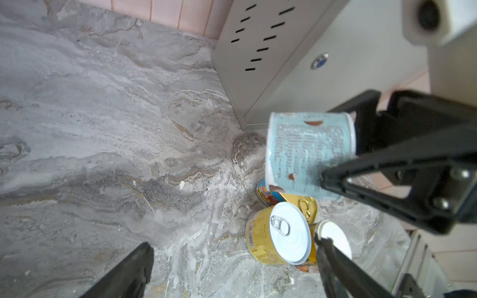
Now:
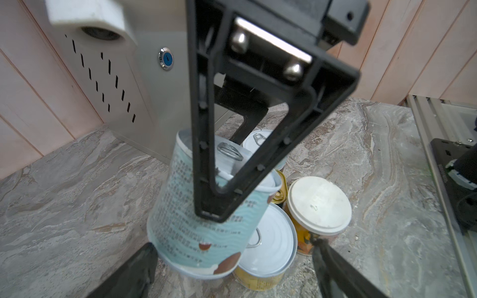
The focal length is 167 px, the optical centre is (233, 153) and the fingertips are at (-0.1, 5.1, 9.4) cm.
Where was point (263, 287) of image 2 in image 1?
[261, 259]
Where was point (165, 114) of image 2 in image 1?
[278, 92]
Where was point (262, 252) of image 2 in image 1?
[285, 243]
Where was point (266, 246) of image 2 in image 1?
[289, 242]
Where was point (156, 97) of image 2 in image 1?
[288, 78]
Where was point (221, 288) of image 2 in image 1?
[234, 236]
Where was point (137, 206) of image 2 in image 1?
[205, 132]
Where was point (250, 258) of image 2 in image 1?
[277, 239]
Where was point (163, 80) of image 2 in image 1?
[303, 72]
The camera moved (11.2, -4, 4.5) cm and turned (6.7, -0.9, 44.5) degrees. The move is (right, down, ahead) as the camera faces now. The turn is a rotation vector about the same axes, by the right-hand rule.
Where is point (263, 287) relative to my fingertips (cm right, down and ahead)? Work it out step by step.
Match in image 1: (261, 259)
Lens distortion: small, but non-square pixels can throw off triangulation
Depth by eye: about 18.3 cm
Right of the camera: about 3.3 cm
Down from the camera: about 13.7 cm
From the fingertips = (right, down, depth) - fingertips = (3.3, 13.7, 18.3) - (-0.1, 5.1, 9.4) = (3.4, 8.6, 8.9) cm
Between the fingers? no
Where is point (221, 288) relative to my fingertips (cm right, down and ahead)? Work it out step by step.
Match in image 1: (234, 236)
Lens distortion: small, but non-square pixels can throw off triangulation
Depth by eye: about 19.7 cm
Right of the camera: about -1.4 cm
Down from the camera: about 14.9 cm
From the fingertips = (right, down, depth) - fingertips = (-1.4, 14.9, 19.7) - (-0.1, 5.1, 9.4) = (-1.3, 9.8, 10.3) cm
Between the fingers? no
